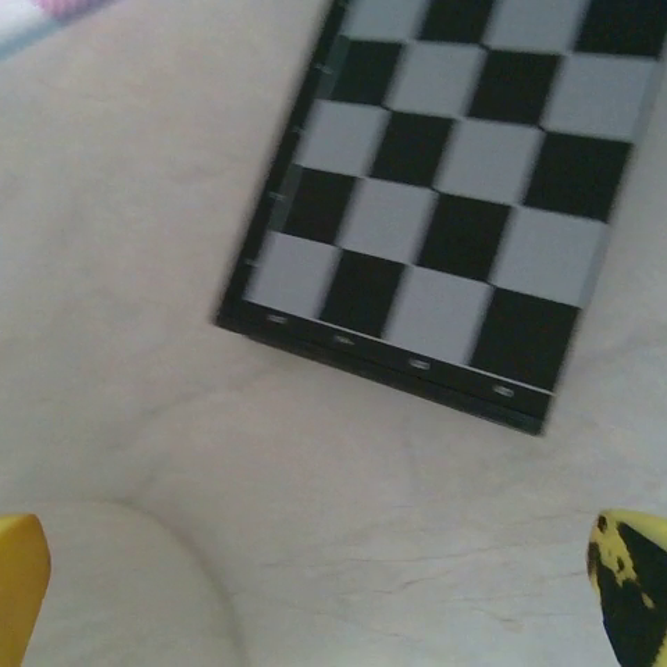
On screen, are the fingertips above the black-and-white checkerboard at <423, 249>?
No.

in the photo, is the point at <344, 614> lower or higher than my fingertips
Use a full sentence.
In the photo, the point at <344, 614> appears lower than the fingertips.

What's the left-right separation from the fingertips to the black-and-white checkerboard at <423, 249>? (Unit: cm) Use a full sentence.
The lateral move that lines the hand up with the black-and-white checkerboard at <423, 249> is 5.5 cm to the right.

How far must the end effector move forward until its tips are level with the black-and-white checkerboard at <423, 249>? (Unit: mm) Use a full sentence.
Only counting the approach direction, the black-and-white checkerboard at <423, 249> is forward of the fingertip plane by 193 mm.

